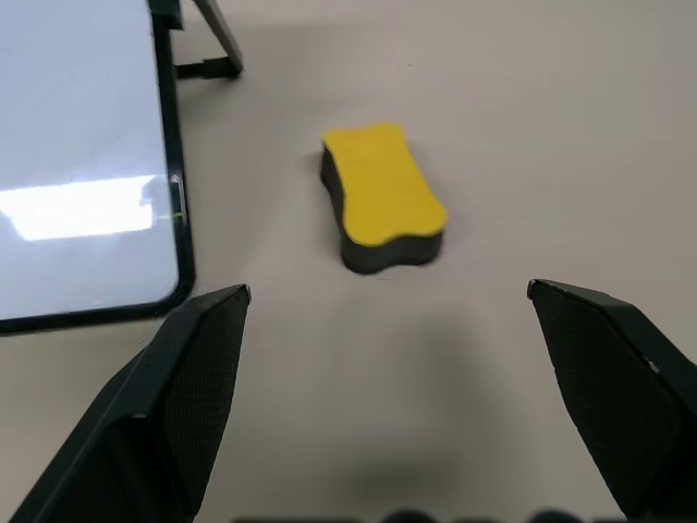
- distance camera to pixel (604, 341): 3 in
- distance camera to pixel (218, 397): 3 in
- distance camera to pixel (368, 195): 6 in
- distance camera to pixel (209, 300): 3 in
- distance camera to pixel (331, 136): 7 in
